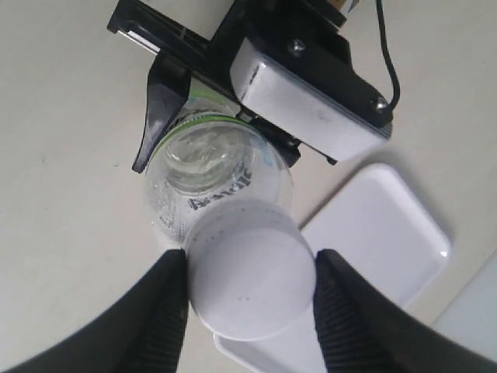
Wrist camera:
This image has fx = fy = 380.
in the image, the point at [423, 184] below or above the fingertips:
Above.
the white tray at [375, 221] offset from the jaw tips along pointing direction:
25.6 centimeters.
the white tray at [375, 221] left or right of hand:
Right.
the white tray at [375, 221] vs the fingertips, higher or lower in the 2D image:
Higher.
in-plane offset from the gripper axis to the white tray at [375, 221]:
Right 13.5 centimeters, down 11.7 centimeters.
